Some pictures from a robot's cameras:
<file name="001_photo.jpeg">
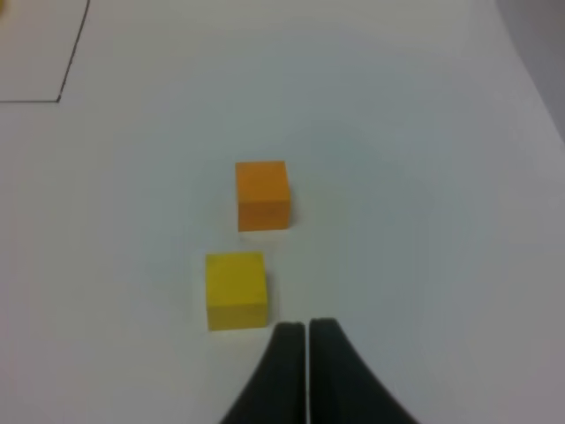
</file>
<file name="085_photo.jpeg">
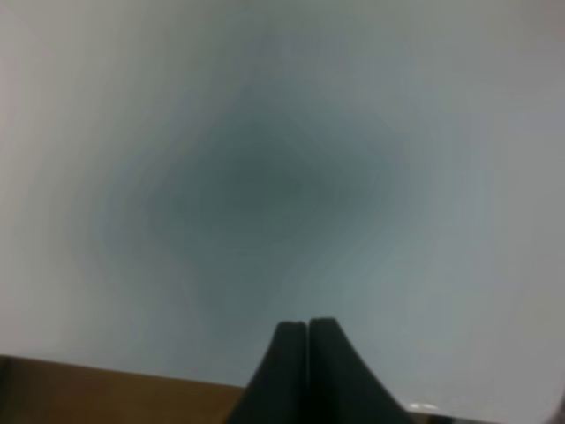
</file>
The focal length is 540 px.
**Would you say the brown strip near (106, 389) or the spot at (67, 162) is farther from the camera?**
brown strip near (106, 389)

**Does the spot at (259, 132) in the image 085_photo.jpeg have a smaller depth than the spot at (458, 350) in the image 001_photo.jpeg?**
Yep.

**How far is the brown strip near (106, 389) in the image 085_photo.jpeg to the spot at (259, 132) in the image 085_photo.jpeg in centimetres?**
13.9

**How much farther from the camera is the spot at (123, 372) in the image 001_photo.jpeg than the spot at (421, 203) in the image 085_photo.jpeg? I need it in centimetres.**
7.0

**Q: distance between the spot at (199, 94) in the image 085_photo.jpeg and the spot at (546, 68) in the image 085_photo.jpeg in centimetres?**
19.2

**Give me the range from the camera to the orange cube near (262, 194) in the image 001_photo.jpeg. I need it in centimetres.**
41.0

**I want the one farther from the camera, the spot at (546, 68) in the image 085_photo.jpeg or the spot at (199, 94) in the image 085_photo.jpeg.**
spot at (546, 68) in the image 085_photo.jpeg

